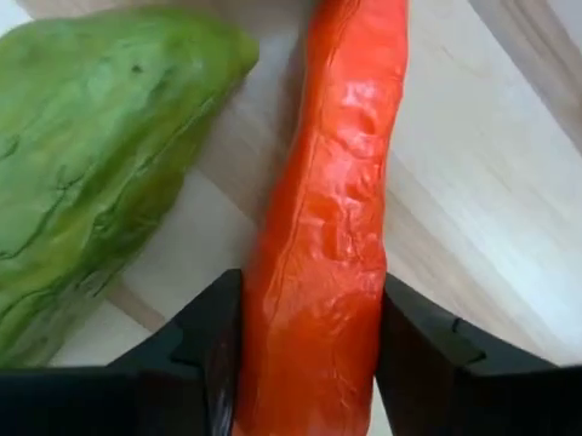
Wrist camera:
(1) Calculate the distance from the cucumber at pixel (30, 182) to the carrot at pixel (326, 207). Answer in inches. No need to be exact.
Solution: 2
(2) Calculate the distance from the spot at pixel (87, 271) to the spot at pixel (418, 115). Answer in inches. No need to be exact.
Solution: 4
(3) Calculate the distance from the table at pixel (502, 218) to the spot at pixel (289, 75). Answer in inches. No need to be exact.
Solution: 3
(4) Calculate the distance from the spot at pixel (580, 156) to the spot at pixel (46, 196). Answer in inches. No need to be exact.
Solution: 6
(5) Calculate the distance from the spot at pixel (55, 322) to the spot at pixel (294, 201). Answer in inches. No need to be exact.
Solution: 2
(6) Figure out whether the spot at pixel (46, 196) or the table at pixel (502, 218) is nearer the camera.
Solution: spot at pixel (46, 196)
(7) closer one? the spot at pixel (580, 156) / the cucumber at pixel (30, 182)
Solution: cucumber at pixel (30, 182)
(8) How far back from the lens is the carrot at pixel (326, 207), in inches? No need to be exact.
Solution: 3
